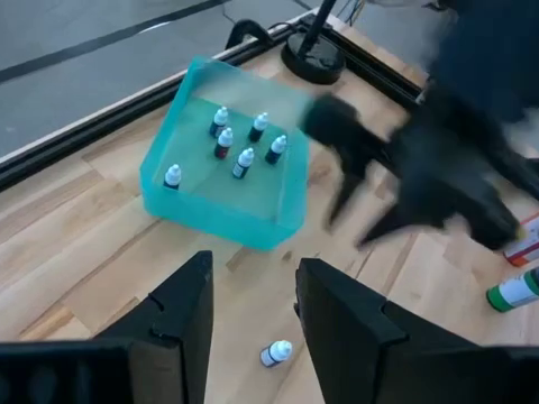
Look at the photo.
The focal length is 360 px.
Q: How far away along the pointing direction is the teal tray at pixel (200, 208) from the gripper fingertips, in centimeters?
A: 25.3 cm forward.
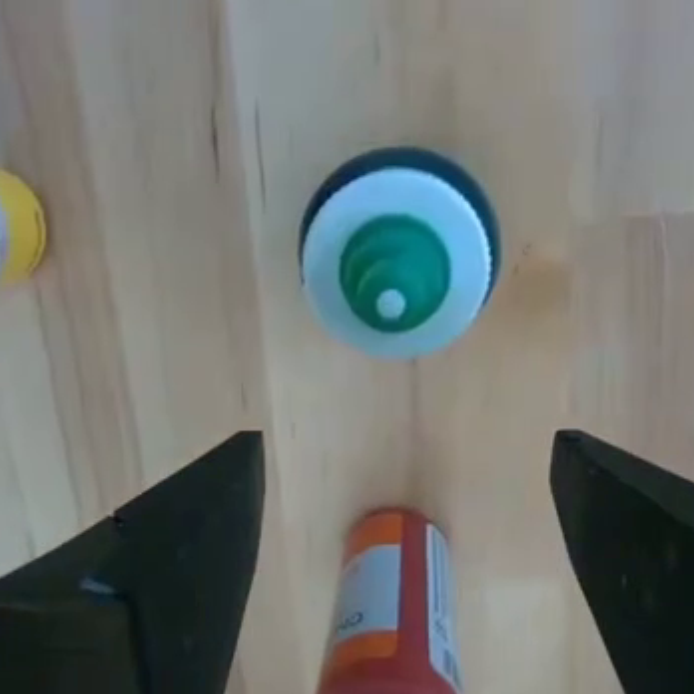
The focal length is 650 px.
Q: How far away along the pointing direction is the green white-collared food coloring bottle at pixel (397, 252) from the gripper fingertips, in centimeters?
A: 3.4 cm forward.
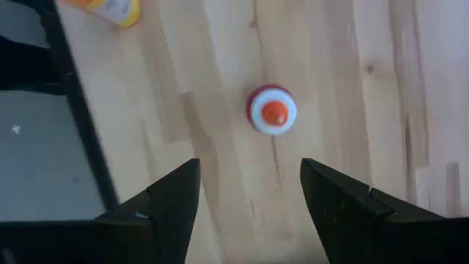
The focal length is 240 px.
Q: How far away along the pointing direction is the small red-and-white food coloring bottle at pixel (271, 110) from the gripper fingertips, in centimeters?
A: 3.9 cm forward.
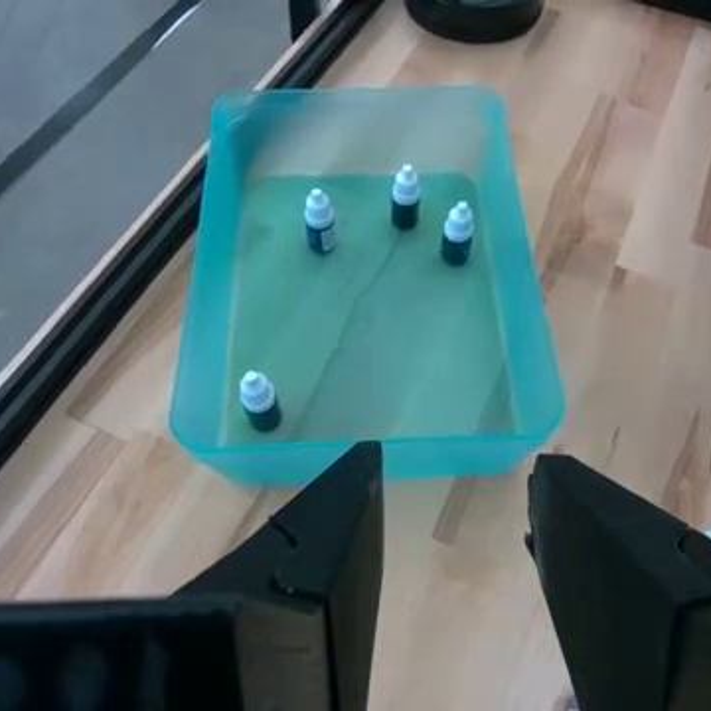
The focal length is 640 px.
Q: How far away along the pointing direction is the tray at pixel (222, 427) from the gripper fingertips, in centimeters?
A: 23.2 cm forward.
